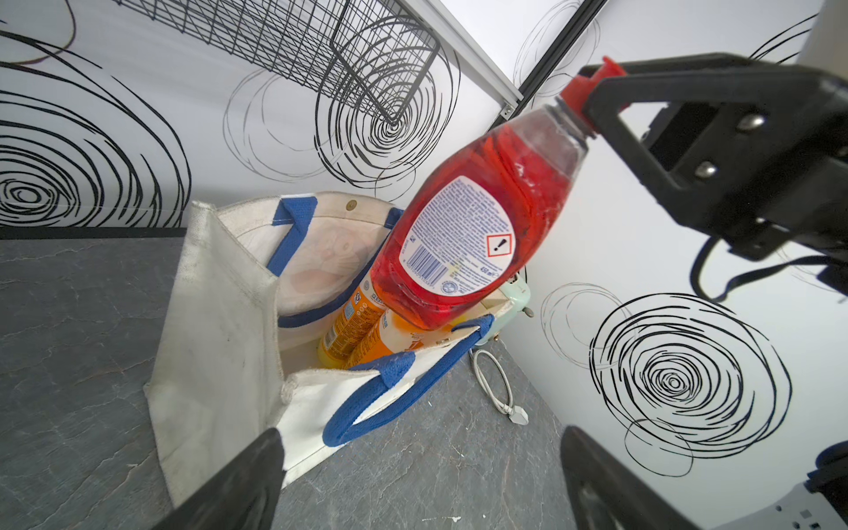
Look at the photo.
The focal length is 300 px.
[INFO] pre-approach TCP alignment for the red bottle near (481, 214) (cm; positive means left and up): (-3.6, 3.5)
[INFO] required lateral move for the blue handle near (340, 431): left
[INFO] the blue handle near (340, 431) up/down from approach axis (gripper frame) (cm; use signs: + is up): -11.6
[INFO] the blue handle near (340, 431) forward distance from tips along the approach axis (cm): 8.6
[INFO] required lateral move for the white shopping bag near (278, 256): left
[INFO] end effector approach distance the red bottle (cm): 10.8
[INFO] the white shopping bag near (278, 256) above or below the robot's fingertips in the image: above
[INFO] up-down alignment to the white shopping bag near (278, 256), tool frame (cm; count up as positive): -2.9
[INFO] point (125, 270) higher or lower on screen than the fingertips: higher
